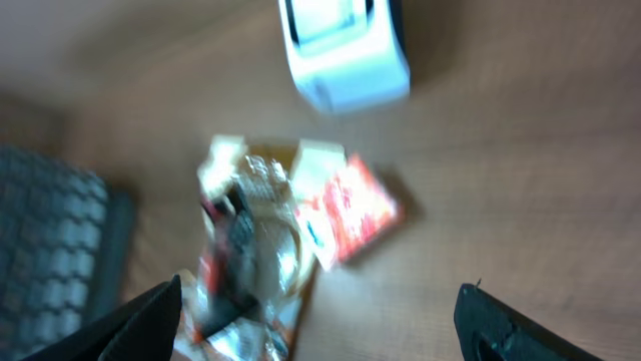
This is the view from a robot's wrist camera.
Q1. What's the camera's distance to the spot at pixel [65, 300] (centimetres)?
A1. about 38.9cm

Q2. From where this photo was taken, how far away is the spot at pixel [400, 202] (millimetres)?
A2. about 252mm

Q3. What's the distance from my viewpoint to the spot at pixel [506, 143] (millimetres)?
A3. about 221mm

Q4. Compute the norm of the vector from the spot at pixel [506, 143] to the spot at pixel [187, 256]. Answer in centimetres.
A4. about 34.0cm

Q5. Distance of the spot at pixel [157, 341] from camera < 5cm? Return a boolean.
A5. false

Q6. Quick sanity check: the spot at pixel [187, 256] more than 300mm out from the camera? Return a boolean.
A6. true

